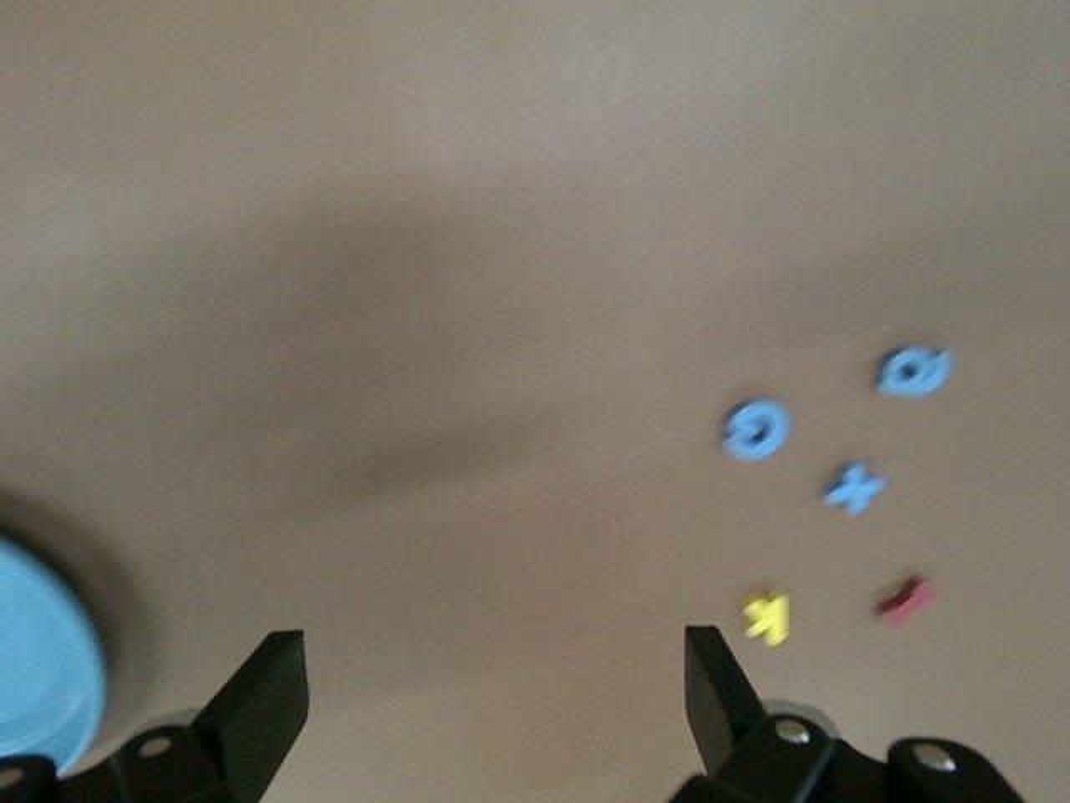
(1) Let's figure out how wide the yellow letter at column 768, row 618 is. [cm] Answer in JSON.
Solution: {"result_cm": 2.5}
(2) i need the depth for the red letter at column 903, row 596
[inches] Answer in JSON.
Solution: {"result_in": 15.5}
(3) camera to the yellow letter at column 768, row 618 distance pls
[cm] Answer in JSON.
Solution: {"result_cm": 38.6}
